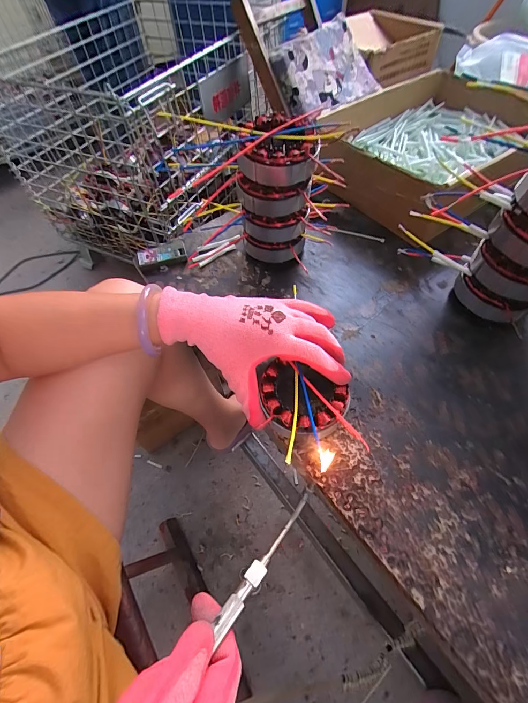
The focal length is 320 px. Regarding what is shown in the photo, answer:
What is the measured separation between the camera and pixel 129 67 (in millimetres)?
1395

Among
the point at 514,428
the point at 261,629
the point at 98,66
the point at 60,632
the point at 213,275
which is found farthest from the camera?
the point at 98,66

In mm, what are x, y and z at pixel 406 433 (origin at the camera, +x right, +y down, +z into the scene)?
(141, 81, 319)

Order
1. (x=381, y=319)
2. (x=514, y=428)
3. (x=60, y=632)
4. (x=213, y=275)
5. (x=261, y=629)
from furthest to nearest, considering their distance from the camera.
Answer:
(x=261, y=629) → (x=213, y=275) → (x=381, y=319) → (x=514, y=428) → (x=60, y=632)

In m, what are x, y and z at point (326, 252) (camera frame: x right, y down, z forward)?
(0.091, -0.143, 0.462)

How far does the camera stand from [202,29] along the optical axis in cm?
131.4

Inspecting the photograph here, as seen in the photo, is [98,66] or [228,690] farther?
[98,66]

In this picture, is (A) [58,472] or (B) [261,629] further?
(B) [261,629]

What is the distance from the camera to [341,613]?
670mm

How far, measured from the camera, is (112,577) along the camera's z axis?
355mm

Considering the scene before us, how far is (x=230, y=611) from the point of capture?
0.723 ft

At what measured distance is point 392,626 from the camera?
0.524 metres

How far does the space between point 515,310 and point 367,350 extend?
0.169m

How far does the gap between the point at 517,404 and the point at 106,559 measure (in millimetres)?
469

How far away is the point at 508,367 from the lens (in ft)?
1.157

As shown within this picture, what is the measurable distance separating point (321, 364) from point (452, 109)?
1.989 feet

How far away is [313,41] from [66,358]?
3.876 feet

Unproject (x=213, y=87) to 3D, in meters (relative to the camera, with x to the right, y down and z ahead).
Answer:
(-0.154, -0.803, 0.976)

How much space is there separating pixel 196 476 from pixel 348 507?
0.641m

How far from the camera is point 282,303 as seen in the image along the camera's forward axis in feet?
1.059

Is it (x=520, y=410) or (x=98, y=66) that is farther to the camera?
(x=98, y=66)

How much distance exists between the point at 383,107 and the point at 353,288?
0.379 metres

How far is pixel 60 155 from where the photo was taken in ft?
3.338
